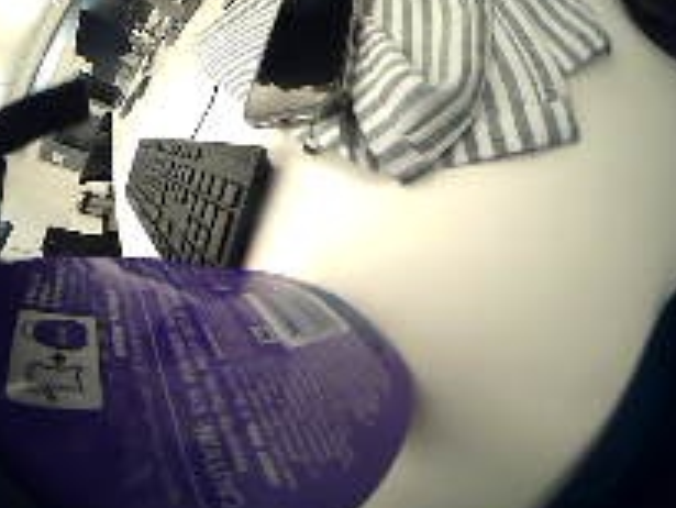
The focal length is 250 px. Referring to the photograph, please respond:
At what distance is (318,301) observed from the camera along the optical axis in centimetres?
10.3

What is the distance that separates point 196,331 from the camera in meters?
0.060

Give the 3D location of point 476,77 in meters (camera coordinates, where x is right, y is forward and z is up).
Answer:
(0.065, 0.085, 0.070)

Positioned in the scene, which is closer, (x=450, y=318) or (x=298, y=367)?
(x=298, y=367)

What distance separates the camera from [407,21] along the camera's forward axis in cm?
9.7

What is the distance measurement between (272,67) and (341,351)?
168 mm

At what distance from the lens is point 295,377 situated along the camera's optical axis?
0.068 meters

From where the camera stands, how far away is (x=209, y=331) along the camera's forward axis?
0.063 metres

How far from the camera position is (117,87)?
49.2 centimetres

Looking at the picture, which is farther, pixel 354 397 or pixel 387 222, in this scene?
pixel 387 222

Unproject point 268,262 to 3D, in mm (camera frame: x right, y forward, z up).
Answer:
(-41, 149, -6)

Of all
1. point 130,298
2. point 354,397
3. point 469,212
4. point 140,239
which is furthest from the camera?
point 140,239

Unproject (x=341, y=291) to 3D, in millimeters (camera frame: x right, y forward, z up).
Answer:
(2, 123, -18)

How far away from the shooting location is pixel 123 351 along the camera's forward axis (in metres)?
0.044

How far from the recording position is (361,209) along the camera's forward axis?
0.397ft

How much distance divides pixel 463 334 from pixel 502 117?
87 millimetres

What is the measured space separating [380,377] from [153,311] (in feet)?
0.254

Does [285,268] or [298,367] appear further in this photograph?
[285,268]

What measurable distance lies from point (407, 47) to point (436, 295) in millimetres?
119

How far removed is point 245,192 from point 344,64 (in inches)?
3.82

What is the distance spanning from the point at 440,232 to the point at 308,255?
0.220ft

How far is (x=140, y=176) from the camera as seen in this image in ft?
0.831

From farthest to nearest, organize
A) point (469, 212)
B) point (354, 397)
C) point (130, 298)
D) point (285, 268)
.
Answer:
point (285, 268)
point (469, 212)
point (354, 397)
point (130, 298)
